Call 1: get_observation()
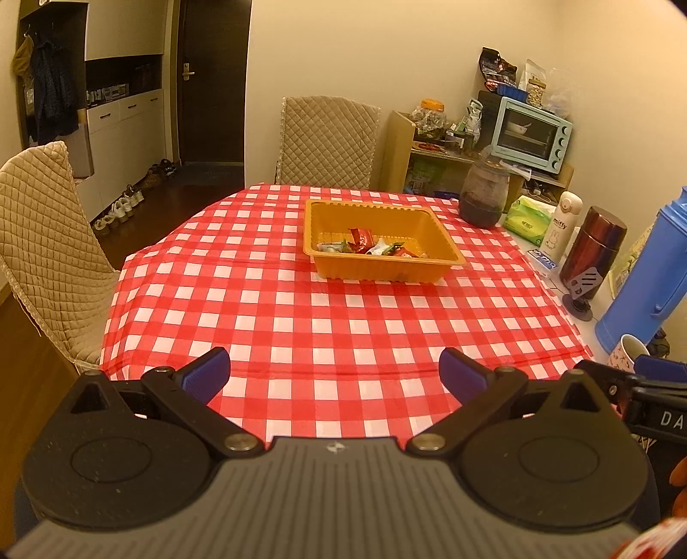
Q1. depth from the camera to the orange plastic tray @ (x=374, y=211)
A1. 67.1 centimeters

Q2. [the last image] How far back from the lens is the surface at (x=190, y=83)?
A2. 264.4 centimeters

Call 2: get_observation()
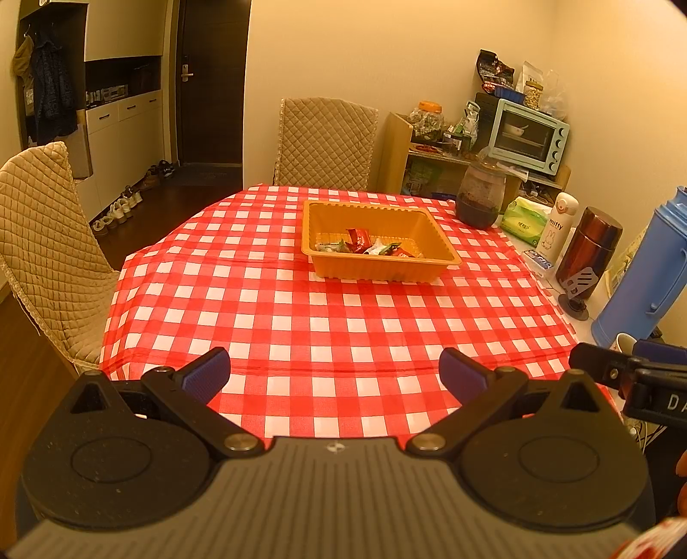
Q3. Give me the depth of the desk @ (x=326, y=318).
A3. 48.3 centimeters

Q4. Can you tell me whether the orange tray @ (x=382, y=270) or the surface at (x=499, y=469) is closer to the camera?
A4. the surface at (x=499, y=469)

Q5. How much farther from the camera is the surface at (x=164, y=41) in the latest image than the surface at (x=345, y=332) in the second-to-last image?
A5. 176.0 centimeters

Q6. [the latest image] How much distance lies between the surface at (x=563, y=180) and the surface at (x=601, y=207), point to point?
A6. 31.9 centimeters

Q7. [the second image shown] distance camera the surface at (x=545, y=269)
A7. 63.2 centimeters

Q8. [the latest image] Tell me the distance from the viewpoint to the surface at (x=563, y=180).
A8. 130.8 centimeters

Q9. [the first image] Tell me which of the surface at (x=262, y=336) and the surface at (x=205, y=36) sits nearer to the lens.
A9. the surface at (x=262, y=336)

